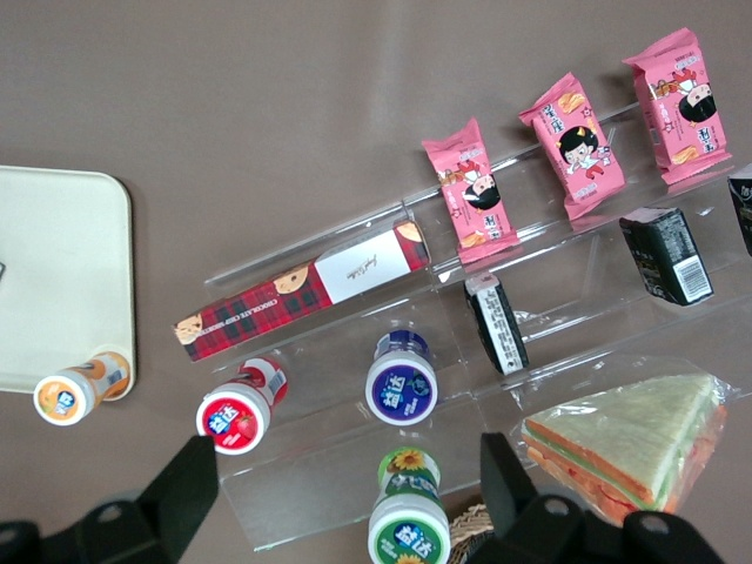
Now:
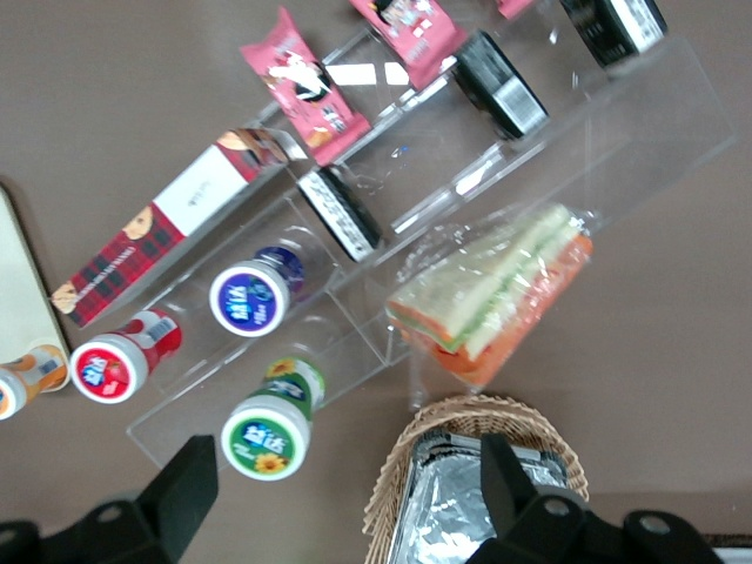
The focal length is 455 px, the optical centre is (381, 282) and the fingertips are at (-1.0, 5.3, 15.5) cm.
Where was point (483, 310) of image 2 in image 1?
[668, 475]
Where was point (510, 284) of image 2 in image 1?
[681, 452]
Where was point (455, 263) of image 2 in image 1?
[618, 410]
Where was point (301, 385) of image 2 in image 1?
[433, 483]
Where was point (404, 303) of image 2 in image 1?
[571, 439]
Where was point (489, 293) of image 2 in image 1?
[672, 459]
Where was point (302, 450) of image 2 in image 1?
[445, 558]
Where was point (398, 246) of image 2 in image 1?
[547, 370]
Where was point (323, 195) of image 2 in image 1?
[494, 309]
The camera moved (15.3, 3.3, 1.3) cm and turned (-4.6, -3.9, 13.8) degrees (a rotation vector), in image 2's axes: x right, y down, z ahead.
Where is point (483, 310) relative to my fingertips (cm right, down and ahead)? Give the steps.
In image 1: (668, 475)
Lens distortion: small
With the camera's turn undone = (668, 475) rotated by (4.6, 3.9, -13.8) degrees = (740, 363)
Disparity in x = 740 − 483 = 257 px
Pixels from centre = 740 − 381 = 359 px
Depth = (focal length × move right − pixels from centre × move ahead) / disparity = (455 × 15.3 − 359 × 1.3) / 257 = (6961.5 − 466.7) / 257 = 6494.8 / 257 = 25.3 cm
Right of the camera = (x − centre x) × depth / focal length = (483 − 381) × 25.3 / 455 = 5.7 cm
Down from the camera = (y − centre y) × depth / focal length = (310 − 282) × 25.3 / 455 = 1.6 cm
Offset = (right, down, depth) − fingertips = (5.7, 1.6, 25.3) − (-1.0, 5.3, 15.5) = (6.7, -3.7, 9.8) cm
Is that point where the fingertips would close? no
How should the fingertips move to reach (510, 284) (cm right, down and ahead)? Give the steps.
In image 1: (681, 452)
Lens distortion: small
With the camera's turn undone = (681, 452) rotated by (4.6, 3.9, -13.8) degrees = (750, 338)
Disparity in x = 750 − 510 = 240 px
Pixels from centre = 750 − 381 = 369 px
Depth = (focal length × move right − pixels from centre × move ahead) / disparity = (455 × 15.3 − 369 × 1.3) / 240 = (6961.5 − 479.7) / 240 = 6481.8 / 240 = 27.0 cm
Right of the camera = (x − centre x) × depth / focal length = (510 − 381) × 27.0 / 455 = 7.7 cm
Down from the camera = (y − centre y) × depth / focal length = (284 − 282) × 27.0 / 455 = 0.1 cm
Offset = (right, down, depth) − fingertips = (7.7, 0.1, 27.0) − (-1.0, 5.3, 15.5) = (8.7, -5.2, 11.5) cm
Is that point where the fingertips would close? no
